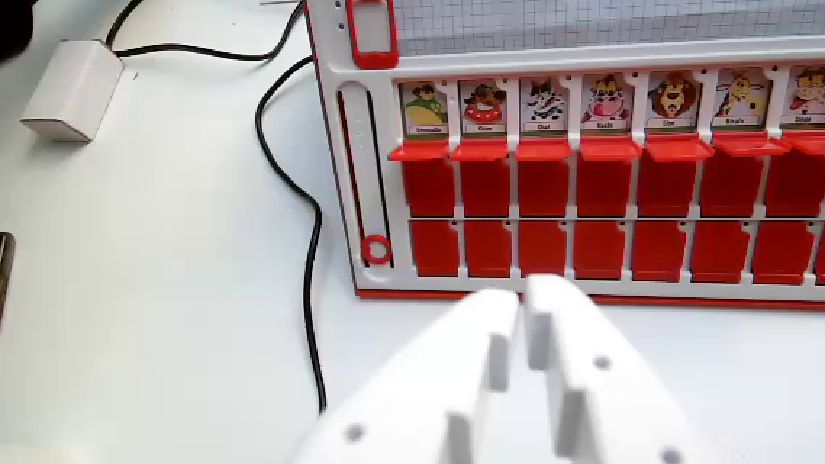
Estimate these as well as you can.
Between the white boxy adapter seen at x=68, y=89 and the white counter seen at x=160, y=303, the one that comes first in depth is the white counter.
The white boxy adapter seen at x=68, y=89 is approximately 6 cm in width.
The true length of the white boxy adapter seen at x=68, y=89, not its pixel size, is 9 cm.
